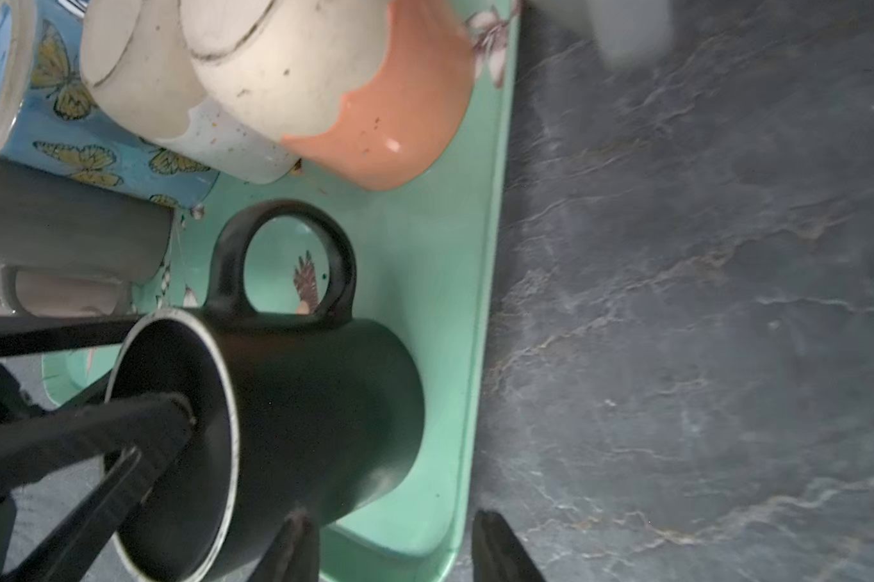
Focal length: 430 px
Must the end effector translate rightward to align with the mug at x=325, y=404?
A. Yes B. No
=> B
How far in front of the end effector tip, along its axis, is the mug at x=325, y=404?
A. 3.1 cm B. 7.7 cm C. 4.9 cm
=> C
